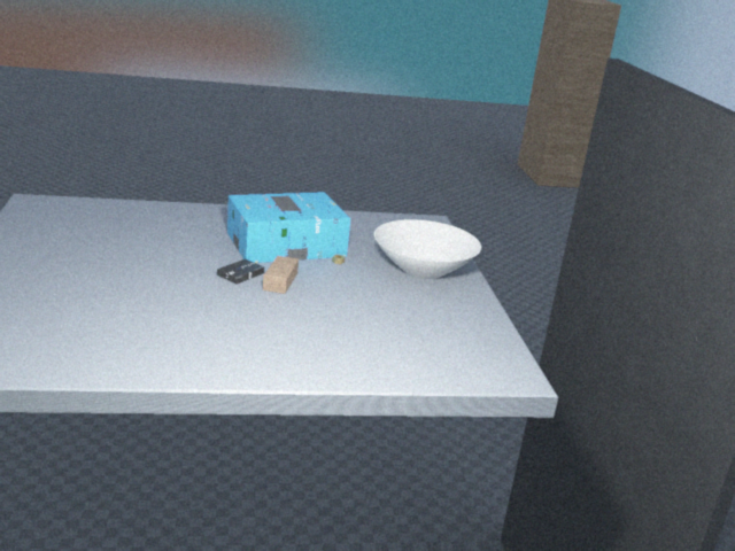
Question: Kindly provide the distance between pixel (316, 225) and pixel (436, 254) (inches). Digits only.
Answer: 7

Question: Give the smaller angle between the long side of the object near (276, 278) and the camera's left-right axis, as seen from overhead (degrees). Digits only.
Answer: 81

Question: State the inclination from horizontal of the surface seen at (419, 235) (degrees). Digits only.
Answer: 46

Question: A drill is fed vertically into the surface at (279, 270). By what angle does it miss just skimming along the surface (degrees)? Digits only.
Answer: 90

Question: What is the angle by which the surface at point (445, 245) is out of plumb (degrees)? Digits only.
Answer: 46

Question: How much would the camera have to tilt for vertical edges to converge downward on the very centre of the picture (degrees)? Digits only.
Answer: 66

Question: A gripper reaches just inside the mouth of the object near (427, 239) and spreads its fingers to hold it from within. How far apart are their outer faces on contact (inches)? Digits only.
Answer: 6

